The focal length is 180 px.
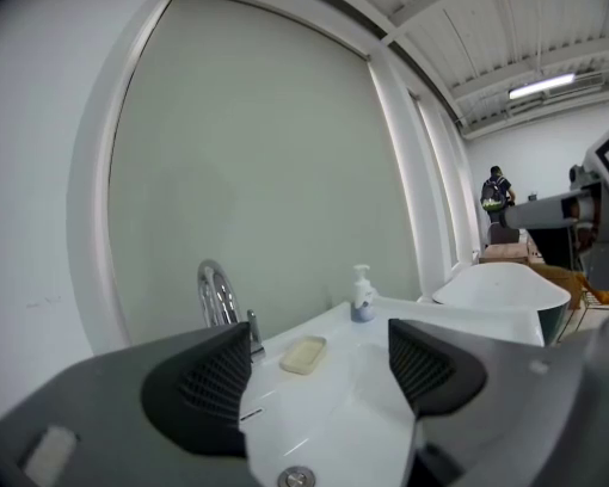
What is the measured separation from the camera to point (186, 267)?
0.435 meters

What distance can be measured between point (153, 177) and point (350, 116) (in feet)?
3.255

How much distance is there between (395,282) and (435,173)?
2.905 feet

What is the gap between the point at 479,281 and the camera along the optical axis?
985 millimetres

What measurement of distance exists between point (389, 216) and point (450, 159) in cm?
149.9

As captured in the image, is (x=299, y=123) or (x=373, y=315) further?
(x=299, y=123)

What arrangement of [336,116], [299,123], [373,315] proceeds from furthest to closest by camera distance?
[336,116] > [299,123] > [373,315]

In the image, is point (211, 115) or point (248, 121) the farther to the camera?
point (248, 121)

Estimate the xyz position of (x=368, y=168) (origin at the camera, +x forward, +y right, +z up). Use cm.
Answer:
(90.3, 34.8, 41.0)

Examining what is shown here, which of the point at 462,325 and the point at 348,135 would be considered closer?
the point at 462,325

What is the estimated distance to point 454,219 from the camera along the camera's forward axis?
1.625 meters

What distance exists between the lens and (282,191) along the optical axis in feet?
1.992

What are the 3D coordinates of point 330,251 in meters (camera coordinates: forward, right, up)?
(0.697, 0.100, -0.031)

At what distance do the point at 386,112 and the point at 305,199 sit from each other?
3.839 ft

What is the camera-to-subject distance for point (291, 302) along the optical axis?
0.587m

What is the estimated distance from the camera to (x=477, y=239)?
1961 mm

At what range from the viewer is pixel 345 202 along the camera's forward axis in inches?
30.45

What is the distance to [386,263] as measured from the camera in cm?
90.5

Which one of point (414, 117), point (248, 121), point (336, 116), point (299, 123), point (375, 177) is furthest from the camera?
point (414, 117)

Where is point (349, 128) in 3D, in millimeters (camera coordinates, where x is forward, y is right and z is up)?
(851, 238, 625)

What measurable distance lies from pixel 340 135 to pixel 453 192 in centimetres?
167.0

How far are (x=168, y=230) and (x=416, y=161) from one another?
4.644ft

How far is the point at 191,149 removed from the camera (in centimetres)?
45.3
